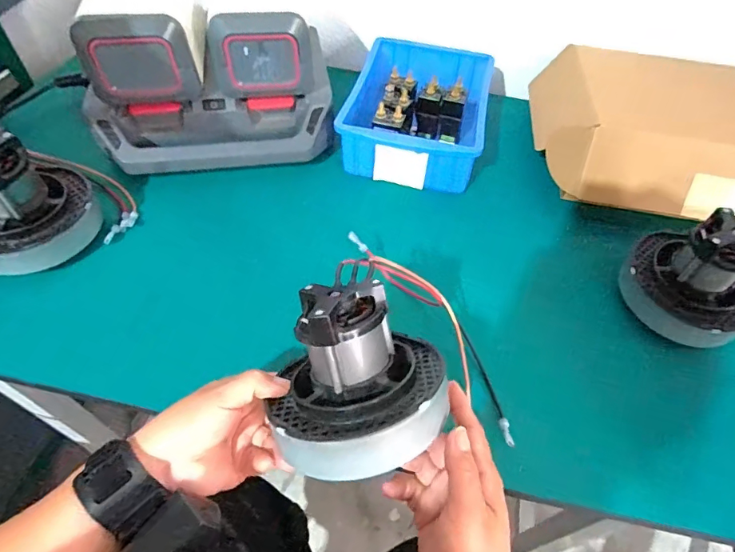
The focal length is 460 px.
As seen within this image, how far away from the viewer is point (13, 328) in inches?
21.16

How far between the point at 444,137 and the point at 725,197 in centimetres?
34.2

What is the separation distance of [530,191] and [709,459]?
35.5cm

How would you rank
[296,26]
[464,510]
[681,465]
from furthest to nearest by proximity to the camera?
[296,26] → [681,465] → [464,510]

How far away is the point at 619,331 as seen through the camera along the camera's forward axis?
469 mm

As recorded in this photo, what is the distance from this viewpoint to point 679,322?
42.2cm

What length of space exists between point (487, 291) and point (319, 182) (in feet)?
0.810

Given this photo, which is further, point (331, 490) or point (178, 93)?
point (331, 490)

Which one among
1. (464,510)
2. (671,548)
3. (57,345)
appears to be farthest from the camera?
(671,548)

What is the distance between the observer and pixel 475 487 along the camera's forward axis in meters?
0.280

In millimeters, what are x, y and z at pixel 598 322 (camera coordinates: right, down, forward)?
(252, 50, 480)

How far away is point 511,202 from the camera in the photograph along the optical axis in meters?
0.583

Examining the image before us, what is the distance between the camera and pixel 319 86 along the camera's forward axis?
0.585 m

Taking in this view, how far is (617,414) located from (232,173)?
0.497 metres

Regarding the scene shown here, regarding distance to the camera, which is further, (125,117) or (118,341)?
(118,341)

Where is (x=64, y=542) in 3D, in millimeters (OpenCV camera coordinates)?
(-171, 151, 273)

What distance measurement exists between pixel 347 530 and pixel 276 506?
0.479 metres

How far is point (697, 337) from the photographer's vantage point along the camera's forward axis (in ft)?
1.353

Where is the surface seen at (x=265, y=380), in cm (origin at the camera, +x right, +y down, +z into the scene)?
(-7.1, 7.3, 32.9)

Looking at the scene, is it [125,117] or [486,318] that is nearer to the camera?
[486,318]

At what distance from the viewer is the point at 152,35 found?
48.5cm

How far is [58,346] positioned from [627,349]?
2.140 ft

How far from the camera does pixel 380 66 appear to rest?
67.7 cm
